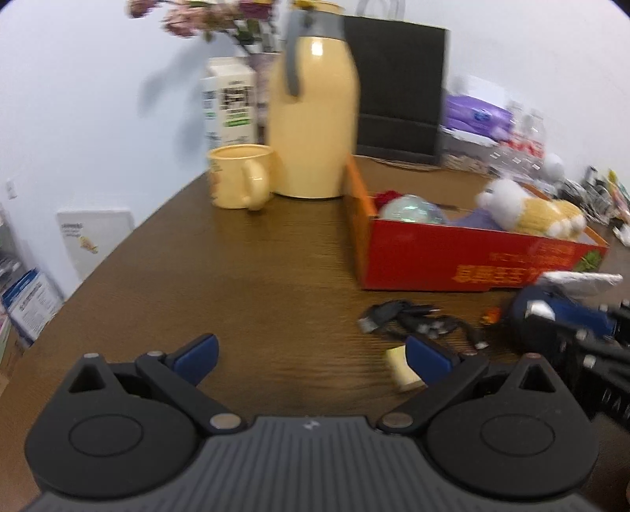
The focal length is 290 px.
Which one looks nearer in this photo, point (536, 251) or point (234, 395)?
point (234, 395)

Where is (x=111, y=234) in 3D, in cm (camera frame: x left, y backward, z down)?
(68.0, -82.3, -9.6)

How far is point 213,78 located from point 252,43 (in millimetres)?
112

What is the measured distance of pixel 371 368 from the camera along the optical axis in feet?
0.641

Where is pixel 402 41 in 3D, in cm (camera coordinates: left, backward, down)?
(-16.3, -40.4, -40.2)

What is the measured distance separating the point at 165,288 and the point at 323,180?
27.3cm

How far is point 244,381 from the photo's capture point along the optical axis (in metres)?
0.184

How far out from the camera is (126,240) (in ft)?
1.099

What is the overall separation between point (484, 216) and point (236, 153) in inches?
14.73

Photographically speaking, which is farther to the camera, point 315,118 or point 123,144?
point 123,144

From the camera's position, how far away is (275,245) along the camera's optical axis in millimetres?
331

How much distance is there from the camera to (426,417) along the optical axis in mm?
60

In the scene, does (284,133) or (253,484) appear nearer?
(253,484)

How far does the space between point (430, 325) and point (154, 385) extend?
204 mm

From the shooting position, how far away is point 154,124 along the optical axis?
0.628 metres

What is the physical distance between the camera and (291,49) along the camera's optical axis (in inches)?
11.55

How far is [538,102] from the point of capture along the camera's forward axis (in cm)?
48.8

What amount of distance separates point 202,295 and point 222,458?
225 millimetres

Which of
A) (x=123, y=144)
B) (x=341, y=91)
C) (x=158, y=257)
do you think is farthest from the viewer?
(x=123, y=144)

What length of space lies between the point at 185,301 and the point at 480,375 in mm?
238

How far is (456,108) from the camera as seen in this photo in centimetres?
44.4

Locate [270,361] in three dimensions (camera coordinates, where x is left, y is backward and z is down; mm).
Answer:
(30, -199, 70)

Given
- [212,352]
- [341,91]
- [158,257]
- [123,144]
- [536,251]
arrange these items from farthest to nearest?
[123,144], [341,91], [158,257], [536,251], [212,352]
